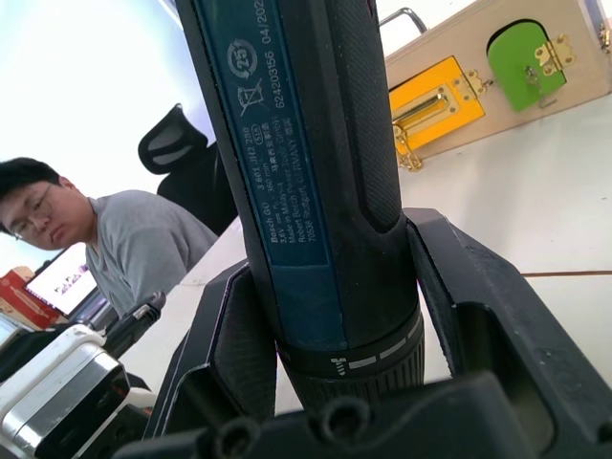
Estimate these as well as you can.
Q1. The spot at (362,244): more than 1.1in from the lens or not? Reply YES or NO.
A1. YES

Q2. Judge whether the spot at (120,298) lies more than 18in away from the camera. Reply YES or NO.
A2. YES

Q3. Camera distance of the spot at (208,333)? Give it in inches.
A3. 2.6in

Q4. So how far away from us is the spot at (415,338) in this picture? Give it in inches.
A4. 3.3in

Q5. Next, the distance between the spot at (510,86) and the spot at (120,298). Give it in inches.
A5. 39.3in

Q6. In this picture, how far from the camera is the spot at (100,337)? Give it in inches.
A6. 5.7in

